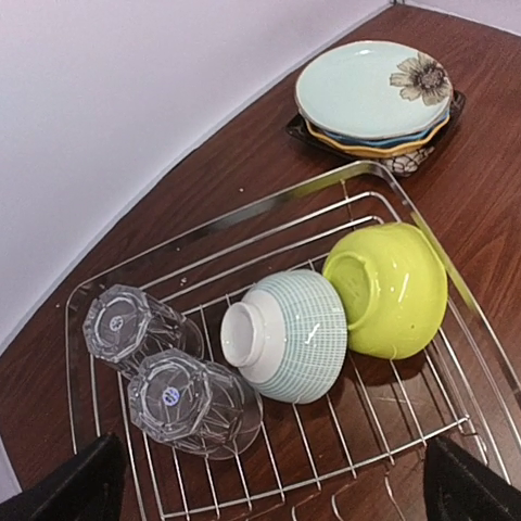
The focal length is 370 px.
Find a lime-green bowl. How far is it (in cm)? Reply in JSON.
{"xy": [386, 274], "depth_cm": 24.0}
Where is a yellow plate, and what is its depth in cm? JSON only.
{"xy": [370, 152], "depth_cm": 38.8}
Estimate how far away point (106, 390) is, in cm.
37.8
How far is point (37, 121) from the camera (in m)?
0.372
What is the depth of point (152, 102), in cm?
47.5
